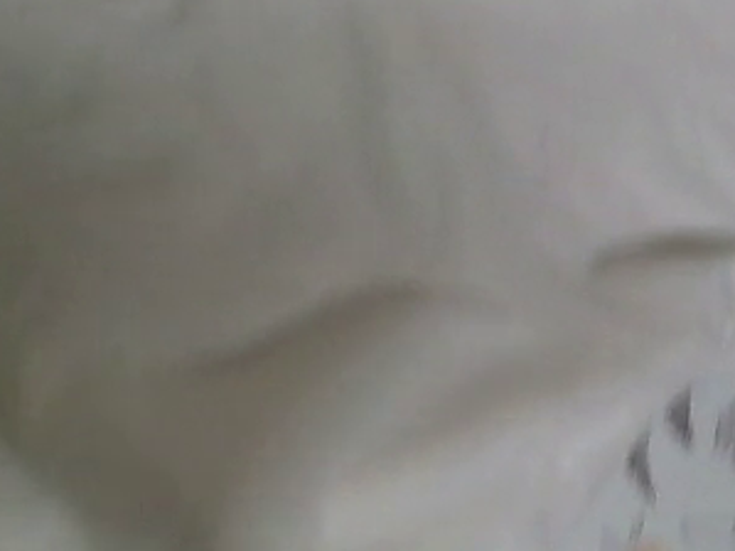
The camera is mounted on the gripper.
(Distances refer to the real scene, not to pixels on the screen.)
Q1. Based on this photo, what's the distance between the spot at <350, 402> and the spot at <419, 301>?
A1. 3.0 cm.

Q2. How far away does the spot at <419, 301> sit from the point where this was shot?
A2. 23.7 cm.

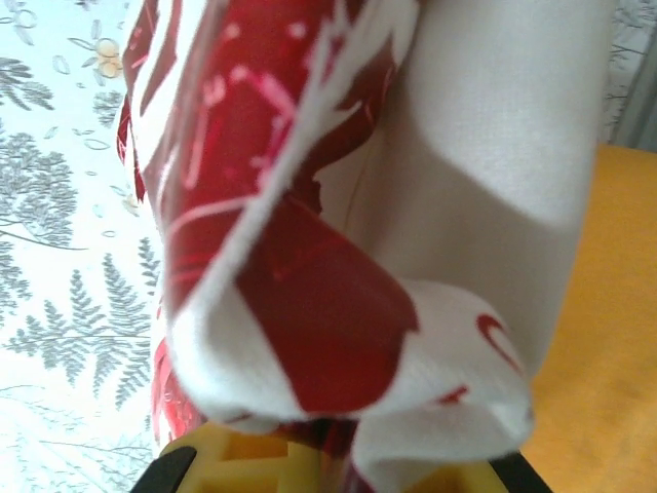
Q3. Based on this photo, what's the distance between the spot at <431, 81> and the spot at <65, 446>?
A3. 24.6 cm.

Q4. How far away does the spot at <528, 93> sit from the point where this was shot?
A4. 7.7 cm.

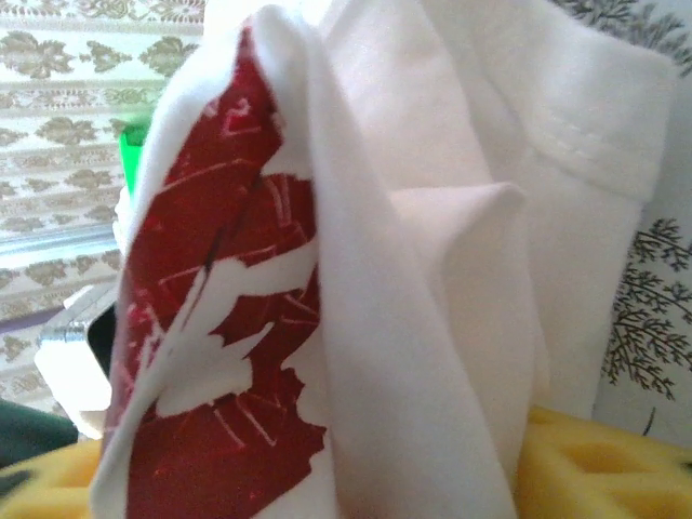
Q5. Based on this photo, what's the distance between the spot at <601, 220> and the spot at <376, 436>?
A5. 6.2 cm.

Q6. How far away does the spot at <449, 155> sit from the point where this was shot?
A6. 9.2 cm.

